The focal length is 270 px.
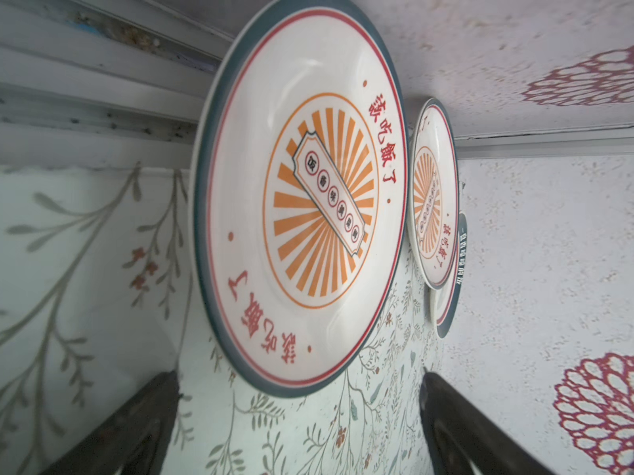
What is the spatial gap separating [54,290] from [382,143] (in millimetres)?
182

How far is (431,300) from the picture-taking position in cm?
37.7

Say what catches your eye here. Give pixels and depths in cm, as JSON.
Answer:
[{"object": "sunburst plate", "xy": [296, 196], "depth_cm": 12.8}]

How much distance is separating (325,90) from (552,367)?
0.608m

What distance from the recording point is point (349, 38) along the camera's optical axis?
5.20 inches

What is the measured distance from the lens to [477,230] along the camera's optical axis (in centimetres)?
52.8

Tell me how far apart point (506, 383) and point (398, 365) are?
0.365 metres

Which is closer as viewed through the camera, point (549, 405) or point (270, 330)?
point (270, 330)

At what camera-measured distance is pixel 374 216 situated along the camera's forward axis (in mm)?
198

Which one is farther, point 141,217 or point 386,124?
point 386,124

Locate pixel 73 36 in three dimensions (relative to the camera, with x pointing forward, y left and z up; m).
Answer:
(0.074, 0.073, 0.057)

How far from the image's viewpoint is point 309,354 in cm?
14.5

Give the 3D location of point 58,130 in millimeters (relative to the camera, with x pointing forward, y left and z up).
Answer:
(68, 72, 28)

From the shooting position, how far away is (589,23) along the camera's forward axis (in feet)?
0.507

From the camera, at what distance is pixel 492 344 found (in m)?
0.540

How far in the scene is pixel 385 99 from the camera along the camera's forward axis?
0.575ft

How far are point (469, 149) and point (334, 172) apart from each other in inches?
17.68

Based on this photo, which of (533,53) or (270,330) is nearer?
(270,330)
